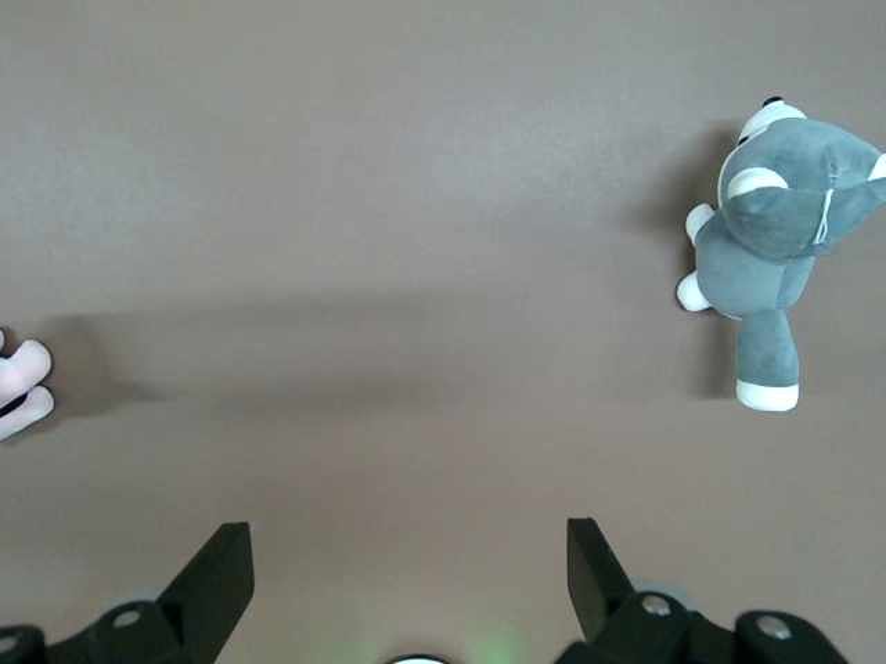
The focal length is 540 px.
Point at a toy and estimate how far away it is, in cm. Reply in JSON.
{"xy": [25, 401], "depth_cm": 58.8}
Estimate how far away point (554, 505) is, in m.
0.64
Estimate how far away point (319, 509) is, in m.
0.65
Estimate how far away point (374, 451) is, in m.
0.63
